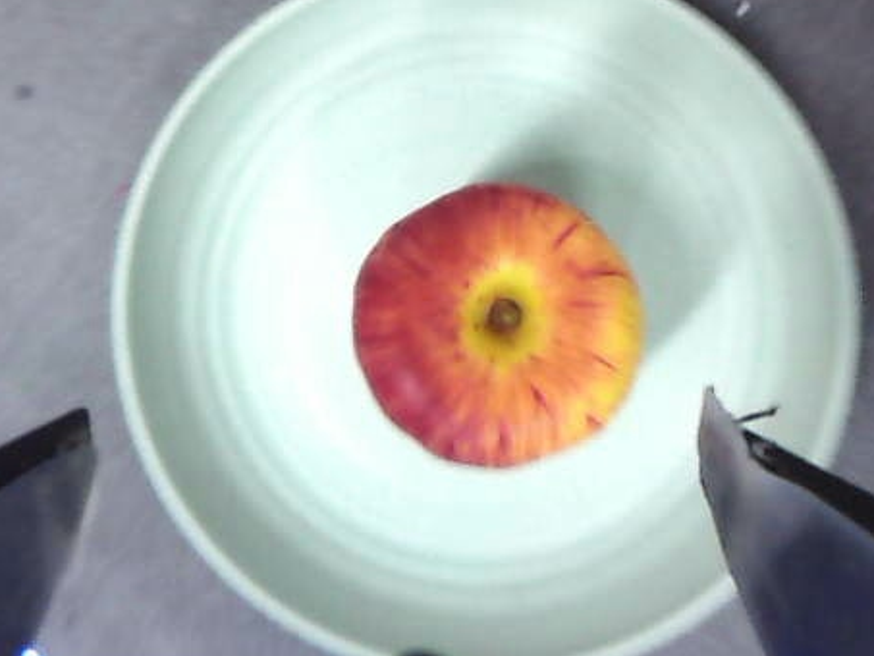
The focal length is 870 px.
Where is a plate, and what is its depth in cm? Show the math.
Position in the image: (274, 174)
Endpoints: (257, 609), (703, 17)
Size in the image = sqrt((703 - 257)^2 + (609 - 17)^2) = 741 px
Physical size ≈ 20.2 cm
Distance = focal length * physical size / size in the image = 870 * 20.2 / 741 = 23.7 cm
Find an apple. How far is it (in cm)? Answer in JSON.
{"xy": [500, 323], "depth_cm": 19.3}
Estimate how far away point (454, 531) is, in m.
0.262
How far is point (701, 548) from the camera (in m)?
0.243
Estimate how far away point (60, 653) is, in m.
0.286
